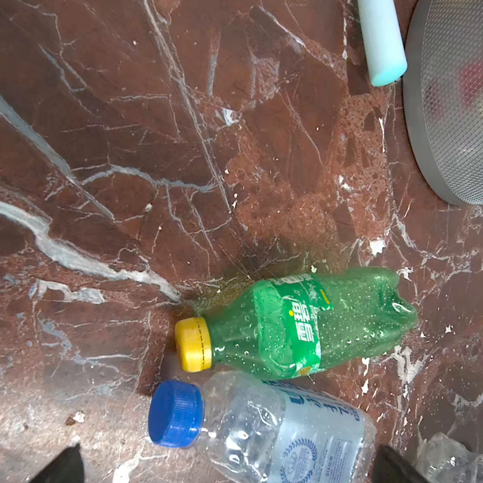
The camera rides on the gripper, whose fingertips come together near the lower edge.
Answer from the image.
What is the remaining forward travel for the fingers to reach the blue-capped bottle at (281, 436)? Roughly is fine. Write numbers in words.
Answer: three inches
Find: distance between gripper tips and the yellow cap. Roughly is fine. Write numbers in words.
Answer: four inches
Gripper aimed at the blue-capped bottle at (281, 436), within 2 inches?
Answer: no
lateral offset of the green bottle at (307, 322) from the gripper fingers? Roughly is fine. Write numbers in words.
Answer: two inches to the right
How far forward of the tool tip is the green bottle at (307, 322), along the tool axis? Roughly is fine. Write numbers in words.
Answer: four inches
